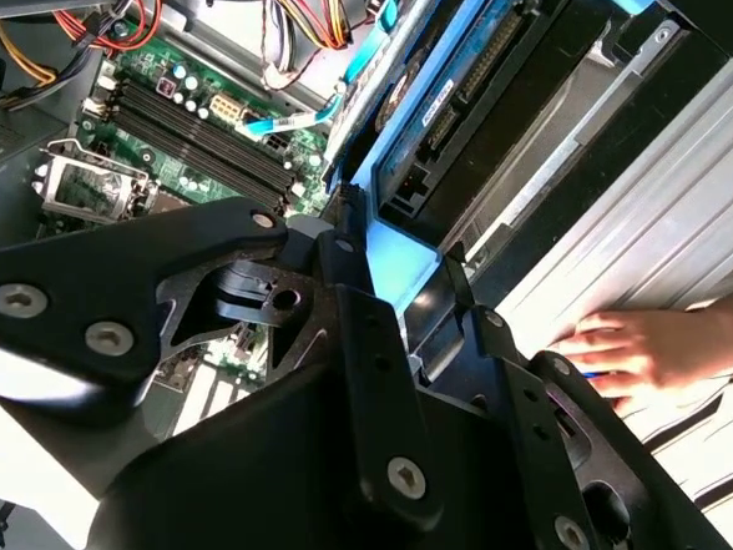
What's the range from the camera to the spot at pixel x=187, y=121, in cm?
33.9

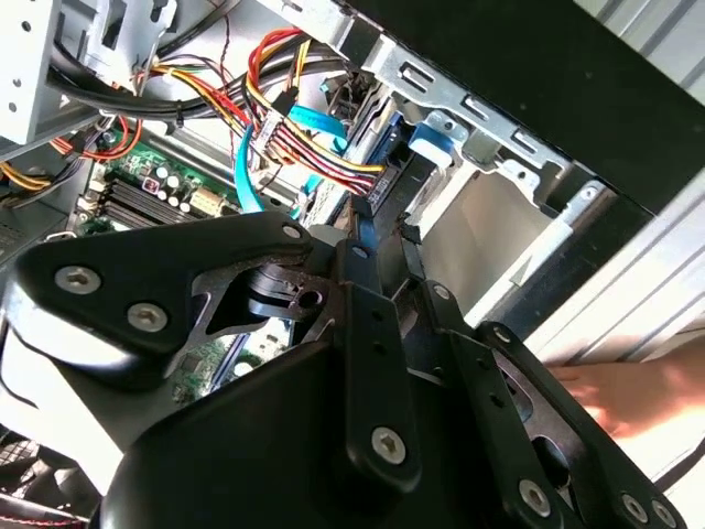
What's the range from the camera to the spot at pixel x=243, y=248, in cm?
9.5

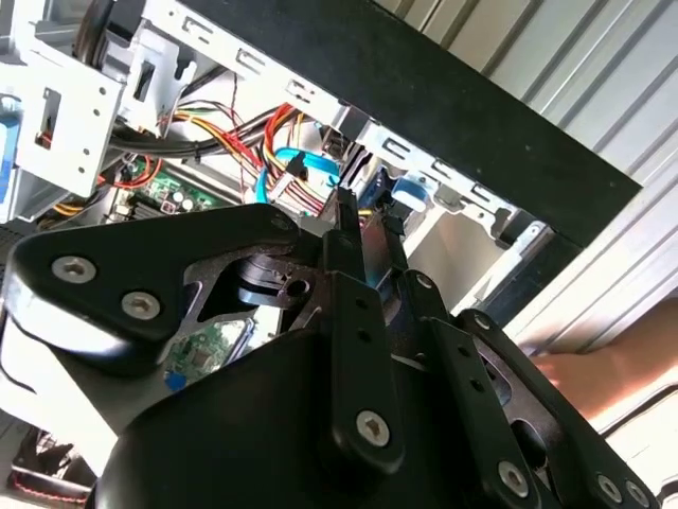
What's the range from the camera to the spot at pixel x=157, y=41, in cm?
25.8

